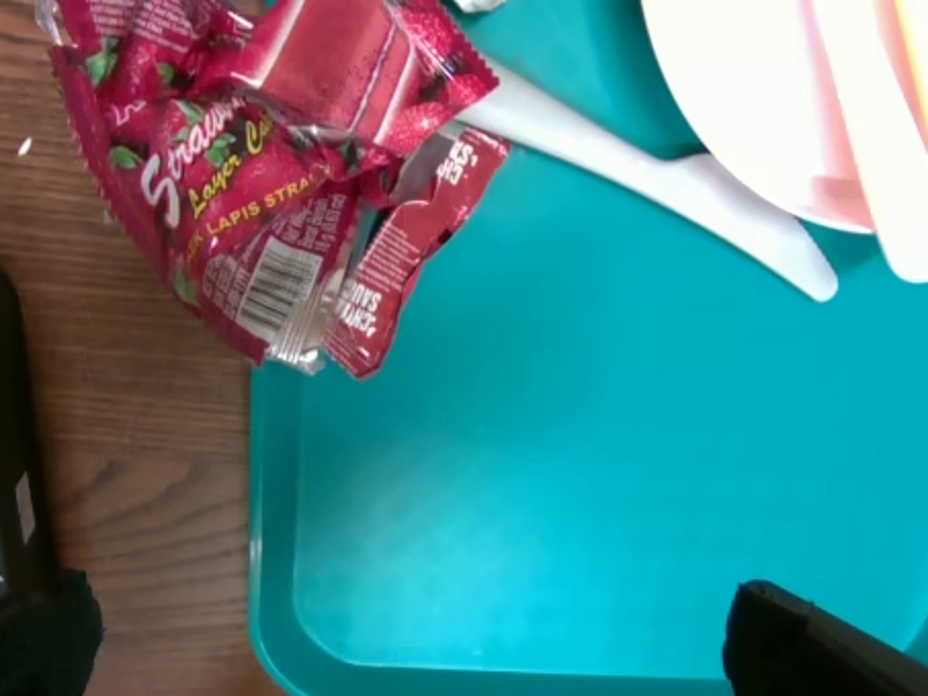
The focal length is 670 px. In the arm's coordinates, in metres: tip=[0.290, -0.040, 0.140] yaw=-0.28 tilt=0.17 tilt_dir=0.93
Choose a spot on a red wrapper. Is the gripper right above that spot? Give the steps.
Red wrapper: pixel (367, 68)
Spot straight below the gripper: (387, 356)
Gap right in the image: about -0.006 m
Gap up in the image: about 0.086 m
Image right, in the arm's axes = (cos(yaw), sin(yaw)) = (cos(-0.28), sin(-0.28)) = (0.961, -0.276)
Image up, in the arm's axes = (-sin(yaw), cos(yaw)) = (0.276, 0.961)
Move = gap right * image right + gap up * image up = -0.006 * (0.961, -0.276) + 0.086 * (0.276, 0.961) = (0.018, 0.084) m
Target = tip + move = (0.290, -0.040) + (0.018, 0.084) = (0.308, 0.044) m
Length of the move = sqrt(0.018^2 + 0.084^2) = 0.086 m
Lined up (within 0.02 m)? 0.086 >= 0.02, so no
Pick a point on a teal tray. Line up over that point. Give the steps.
Teal tray: pixel (642, 432)
Spot straight below the gripper: (387, 356)
Gap right in the image: about 0.096 m
Gap up in the image: about -0.035 m
Image right, in the arm's axes = (cos(yaw), sin(yaw)) = (cos(-0.28), sin(-0.28)) = (0.961, -0.276)
Image up, in the arm's axes = (-sin(yaw), cos(yaw)) = (0.276, 0.961)
Move = gap right * image right + gap up * image up = 0.096 * (0.961, -0.276) + (-0.035) * (0.276, 0.961) = (0.083, -0.060) m
Target = tip + move = (0.290, -0.040) + (0.083, -0.060) = (0.373, -0.100) m
Length of the move = sqrt(0.083^2 + (-0.060)^2) = 0.102 m
Lined up before the move (within 0.02 m)? 0.102 >= 0.02, so no
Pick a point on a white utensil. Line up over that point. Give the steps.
White utensil: pixel (896, 172)
Spot straight below the gripper: (387, 356)
Gap right in the image: about 0.150 m
Gap up in the image: about 0.061 m
Image right, in the arm's axes = (cos(yaw), sin(yaw)) = (cos(-0.28), sin(-0.28)) = (0.961, -0.276)
Image up, in the arm's axes = (-sin(yaw), cos(yaw)) = (0.276, 0.961)
Move = gap right * image right + gap up * image up = 0.150 * (0.961, -0.276) + 0.061 * (0.276, 0.961) = (0.161, 0.017) m
Target = tip + move = (0.290, -0.040) + (0.161, 0.017) = (0.451, -0.023) m
Length of the move = sqrt(0.161^2 + 0.017^2) = 0.162 m
Lined up before the move (within 0.02 m)? 0.162 >= 0.02, so no
